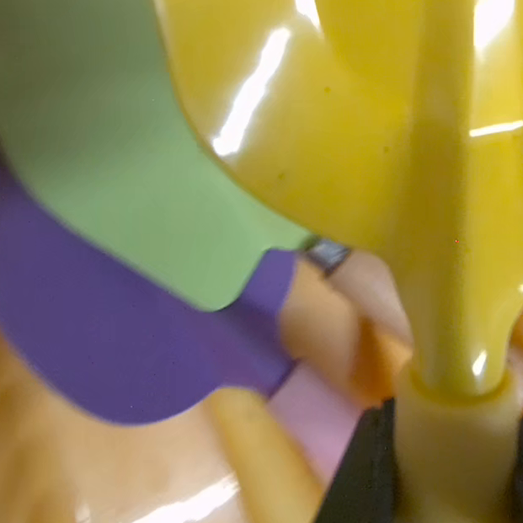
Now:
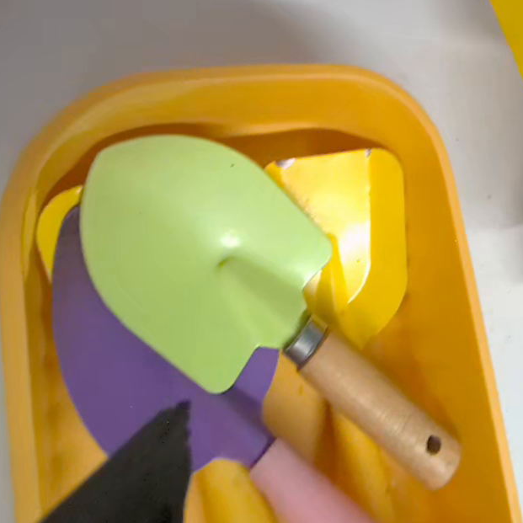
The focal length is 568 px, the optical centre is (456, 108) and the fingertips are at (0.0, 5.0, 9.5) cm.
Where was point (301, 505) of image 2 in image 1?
[329, 442]
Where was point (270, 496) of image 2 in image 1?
[294, 433]
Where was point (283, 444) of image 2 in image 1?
[307, 369]
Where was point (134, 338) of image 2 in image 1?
[100, 255]
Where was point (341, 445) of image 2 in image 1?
[383, 366]
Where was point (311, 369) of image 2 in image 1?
[340, 278]
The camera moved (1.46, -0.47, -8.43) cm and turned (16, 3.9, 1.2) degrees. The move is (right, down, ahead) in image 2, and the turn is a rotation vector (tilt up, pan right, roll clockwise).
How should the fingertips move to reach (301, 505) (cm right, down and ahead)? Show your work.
In image 1: (329, 442)
Lens distortion: small
Without the rotation = (329, 442) rotated by (-16, -3.9, -1.2) degrees = (260, 721)
Parallax in y = 721 - 505 = 216 px
Pixels from centre = 721 - 108 = 613 px
Depth = (focal length · move down - pixels from centre · move ahead) / parallax = (568 · (-0.47) - 613 · (-8.43)) / 216 = (-266.96 - (-5167.59)) / 216 = 4900.63 / 216 = 22.7 cm
Right of the camera ≈ -6.2 cm
Down from the camera ≈ 14.9 cm
Offset = (right, down, depth) - fingertips = (-6.2, 14.9, 22.7) - (0.0, 5.0, 9.5) = (-6.2, 9.9, 13.2) cm
Would the fingertips close on that exact spot? no
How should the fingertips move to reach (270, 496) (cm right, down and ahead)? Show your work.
In image 1: (294, 433)
Lens distortion: small
Without the rotation = (294, 433) rotated by (-16, -3.9, -1.2) degrees = (215, 710)
Parallax in y = 710 - 496 = 214 px
Pixels from centre = 710 - 108 = 602 px
Depth = (focal length · move down - pixels from centre · move ahead) / parallax = (568 · (-0.47) - 602 · (-8.43)) / 214 = (-266.96 - (-5074.86)) / 214 = 4807.9 / 214 = 22.5 cm
Right of the camera ≈ -7.3 cm
Down from the camera ≈ 14.5 cm
Offset = (right, down, depth) - fingertips = (-7.3, 14.5, 22.5) - (0.0, 5.0, 9.5) = (-7.3, 9.5, 13.0) cm
Would the fingertips close on that exact spot? no
